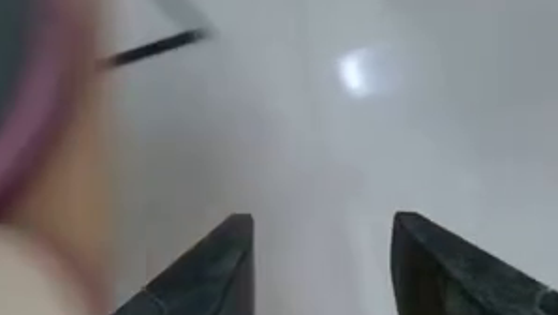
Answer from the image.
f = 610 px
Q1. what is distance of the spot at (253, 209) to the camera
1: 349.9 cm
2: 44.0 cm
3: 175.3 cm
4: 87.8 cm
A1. 2

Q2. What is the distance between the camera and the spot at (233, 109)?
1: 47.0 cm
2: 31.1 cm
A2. 1

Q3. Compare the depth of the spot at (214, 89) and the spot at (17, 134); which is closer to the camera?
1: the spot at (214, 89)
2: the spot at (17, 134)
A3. 2

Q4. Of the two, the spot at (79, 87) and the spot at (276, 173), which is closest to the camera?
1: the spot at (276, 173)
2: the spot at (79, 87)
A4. 2

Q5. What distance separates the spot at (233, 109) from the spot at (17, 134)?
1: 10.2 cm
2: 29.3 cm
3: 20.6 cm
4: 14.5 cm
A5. 3

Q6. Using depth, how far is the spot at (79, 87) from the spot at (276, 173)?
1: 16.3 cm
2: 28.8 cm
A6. 1

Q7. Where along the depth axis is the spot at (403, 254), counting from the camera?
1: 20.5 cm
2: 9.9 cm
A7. 2

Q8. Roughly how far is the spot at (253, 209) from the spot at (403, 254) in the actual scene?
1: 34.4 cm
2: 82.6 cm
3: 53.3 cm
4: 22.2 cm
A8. 1

